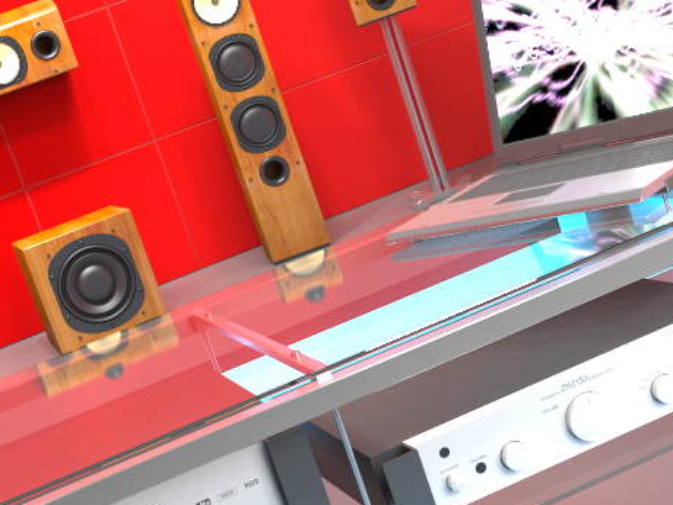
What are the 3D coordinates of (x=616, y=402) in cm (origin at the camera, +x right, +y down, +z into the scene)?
(28, 15, 132)

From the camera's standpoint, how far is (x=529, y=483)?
1.31 m

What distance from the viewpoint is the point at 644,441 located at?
1329 millimetres

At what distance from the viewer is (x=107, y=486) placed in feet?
3.62

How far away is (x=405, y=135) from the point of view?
16.3 ft

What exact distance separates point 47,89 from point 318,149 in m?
1.03

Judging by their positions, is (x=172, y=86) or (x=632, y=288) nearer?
(x=632, y=288)

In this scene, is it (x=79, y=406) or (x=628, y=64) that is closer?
(x=79, y=406)

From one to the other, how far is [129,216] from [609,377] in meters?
2.86

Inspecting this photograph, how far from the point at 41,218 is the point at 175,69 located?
721 mm

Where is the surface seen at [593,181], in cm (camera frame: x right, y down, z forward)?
(28, -8, 148)

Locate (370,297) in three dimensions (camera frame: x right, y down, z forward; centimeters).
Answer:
(3, 5, 138)

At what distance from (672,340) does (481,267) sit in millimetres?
200

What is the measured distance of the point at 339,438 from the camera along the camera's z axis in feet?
4.39

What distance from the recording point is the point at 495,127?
1.77 meters

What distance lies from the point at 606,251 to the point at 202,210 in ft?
11.6

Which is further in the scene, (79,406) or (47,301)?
(47,301)

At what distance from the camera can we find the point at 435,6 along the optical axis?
497 cm

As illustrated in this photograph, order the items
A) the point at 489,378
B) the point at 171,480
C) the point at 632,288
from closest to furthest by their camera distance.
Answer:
1. the point at 171,480
2. the point at 489,378
3. the point at 632,288

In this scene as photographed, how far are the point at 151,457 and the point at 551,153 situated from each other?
80 cm

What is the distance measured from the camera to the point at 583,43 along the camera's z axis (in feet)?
5.49

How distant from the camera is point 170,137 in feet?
15.3

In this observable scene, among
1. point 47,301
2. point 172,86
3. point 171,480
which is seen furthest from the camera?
point 172,86
